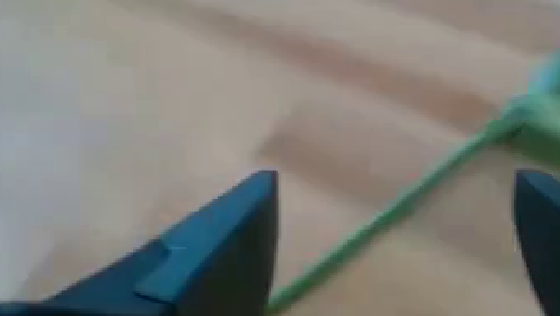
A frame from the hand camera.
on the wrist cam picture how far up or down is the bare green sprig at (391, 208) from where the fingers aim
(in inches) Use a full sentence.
From the hand camera's perspective, the bare green sprig at (391, 208) is offset from the gripper centerline by 1.7 in down.
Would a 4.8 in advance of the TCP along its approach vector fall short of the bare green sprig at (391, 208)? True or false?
false
